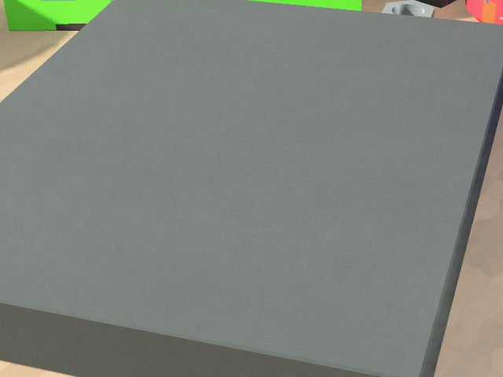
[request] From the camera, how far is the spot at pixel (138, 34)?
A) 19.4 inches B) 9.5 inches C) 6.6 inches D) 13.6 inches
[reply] A
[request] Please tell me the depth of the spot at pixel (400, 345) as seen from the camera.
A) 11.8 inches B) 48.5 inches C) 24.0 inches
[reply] A
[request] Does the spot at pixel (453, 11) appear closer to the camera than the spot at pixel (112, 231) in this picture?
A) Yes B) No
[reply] B
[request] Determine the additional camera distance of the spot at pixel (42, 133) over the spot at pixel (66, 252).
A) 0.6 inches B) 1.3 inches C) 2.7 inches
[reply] C
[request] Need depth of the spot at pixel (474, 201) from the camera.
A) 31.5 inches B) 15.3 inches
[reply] B
